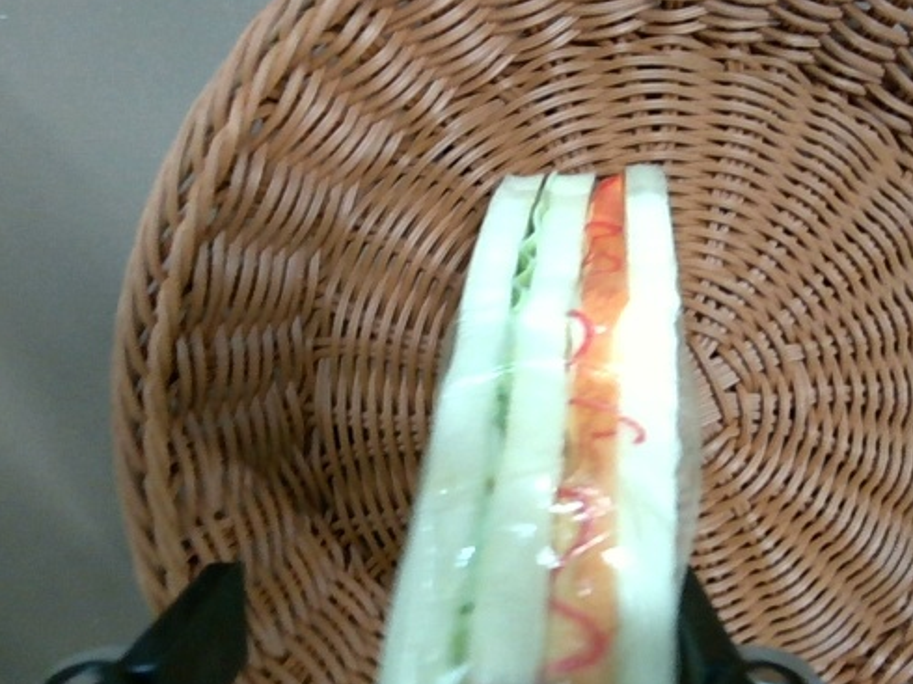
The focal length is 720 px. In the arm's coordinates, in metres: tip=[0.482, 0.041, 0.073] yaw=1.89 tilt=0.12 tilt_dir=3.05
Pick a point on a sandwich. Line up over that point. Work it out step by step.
Sandwich: at (554, 450)
Where the gripper would land: (456, 578)
Gap right in the image ≈ 0.021 m
Gap up in the image ≈ 0.032 m
Image right, in the arm's axes = (cos(yaw), sin(yaw)) = (cos(1.89), sin(1.89)) = (-0.314, 0.949)
Image up, in the arm's axes = (-sin(yaw), cos(yaw)) = (-0.949, -0.314)
Move = gap right * image right + gap up * image up = 0.021 * (-0.314, 0.949) + 0.032 * (-0.949, -0.314) = (-0.037, 0.010) m
New position = tip + move = (0.482, 0.041) + (-0.037, 0.010) = (0.445, 0.051) m
Distance to move = sqrt((-0.037)^2 + 0.010^2) = 0.038 m
Lined up to begin with (within 0.02 m)? 0.038 >= 0.02, so no
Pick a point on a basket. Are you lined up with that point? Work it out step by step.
Basket: at (282, 263)
Where the gripper would land: (456, 578)
Gap right in the image ≈ -0.049 m
Gap up in the image ≈ 0.074 m
Image right, in the arm's axes = (cos(yaw), sin(yaw)) = (cos(1.89), sin(1.89)) = (-0.314, 0.949)
Image up, in the arm's axes = (-sin(yaw), cos(yaw)) = (-0.949, -0.314)
Move = gap right * image right + gap up * image up = -0.049 * (-0.314, 0.949) + 0.074 * (-0.949, -0.314) = (-0.055, -0.070) m
New position = tip + move = (0.482, 0.041) + (-0.055, -0.070) = (0.427, -0.029) m
Distance to move = sqrt((-0.055)^2 + (-0.070)^2) = 0.089 m
Lined up (within 0.02 m)? 0.089 >= 0.02, so no
